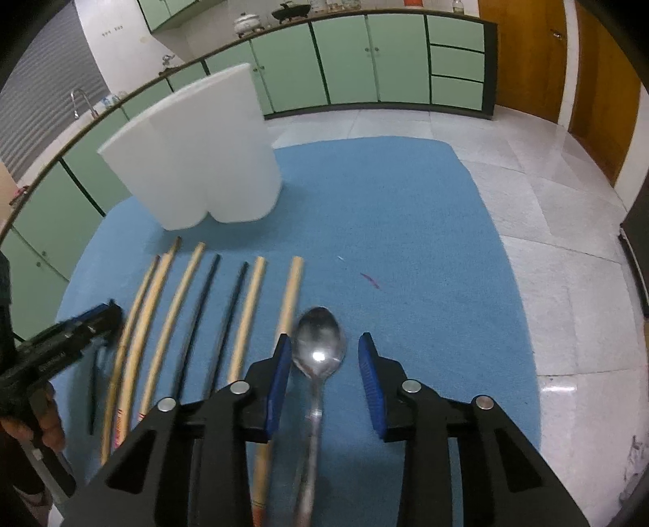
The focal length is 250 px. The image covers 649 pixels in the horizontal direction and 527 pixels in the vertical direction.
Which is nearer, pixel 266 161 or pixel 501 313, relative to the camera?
pixel 501 313

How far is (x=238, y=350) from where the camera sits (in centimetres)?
13.9

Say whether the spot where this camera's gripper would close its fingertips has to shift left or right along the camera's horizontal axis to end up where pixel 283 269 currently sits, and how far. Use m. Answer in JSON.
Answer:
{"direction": "left", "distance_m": 0.029}

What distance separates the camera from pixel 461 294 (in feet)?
0.440

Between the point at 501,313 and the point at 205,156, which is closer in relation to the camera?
the point at 501,313

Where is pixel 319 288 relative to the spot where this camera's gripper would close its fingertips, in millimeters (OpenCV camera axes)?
(-4, -29, 27)

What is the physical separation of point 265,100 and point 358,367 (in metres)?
2.121

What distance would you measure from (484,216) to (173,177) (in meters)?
0.258

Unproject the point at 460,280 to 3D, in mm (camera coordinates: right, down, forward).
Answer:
(85, 3, 139)

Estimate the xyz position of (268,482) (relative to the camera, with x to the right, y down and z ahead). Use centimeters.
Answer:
(-3.0, 10.8, 9.5)

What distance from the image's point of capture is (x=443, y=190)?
186 millimetres

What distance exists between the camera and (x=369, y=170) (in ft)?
0.709

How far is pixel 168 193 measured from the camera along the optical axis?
0.183 m

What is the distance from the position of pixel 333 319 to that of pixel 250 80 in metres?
0.172

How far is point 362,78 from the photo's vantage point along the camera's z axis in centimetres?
129.4

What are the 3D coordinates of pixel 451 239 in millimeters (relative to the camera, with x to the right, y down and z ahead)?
(89, -26, 157)

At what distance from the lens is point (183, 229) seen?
22.5 centimetres

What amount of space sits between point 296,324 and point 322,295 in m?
0.025

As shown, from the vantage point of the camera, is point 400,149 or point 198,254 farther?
point 400,149

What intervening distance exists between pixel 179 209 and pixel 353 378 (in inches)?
8.21

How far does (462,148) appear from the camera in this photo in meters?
1.048

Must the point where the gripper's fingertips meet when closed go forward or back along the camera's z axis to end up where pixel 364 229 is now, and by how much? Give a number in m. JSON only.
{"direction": "forward", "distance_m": 0.047}

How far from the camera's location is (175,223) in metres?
0.217

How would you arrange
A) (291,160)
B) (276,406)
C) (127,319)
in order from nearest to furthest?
(276,406), (127,319), (291,160)

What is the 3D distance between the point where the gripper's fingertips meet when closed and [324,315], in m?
0.016

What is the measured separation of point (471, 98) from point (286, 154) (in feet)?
5.675

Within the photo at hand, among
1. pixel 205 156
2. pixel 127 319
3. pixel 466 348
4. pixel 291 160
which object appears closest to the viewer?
pixel 466 348
